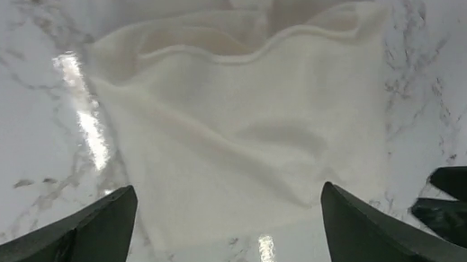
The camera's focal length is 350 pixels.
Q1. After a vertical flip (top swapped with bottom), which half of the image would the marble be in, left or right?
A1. left

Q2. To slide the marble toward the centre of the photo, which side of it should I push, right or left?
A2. left

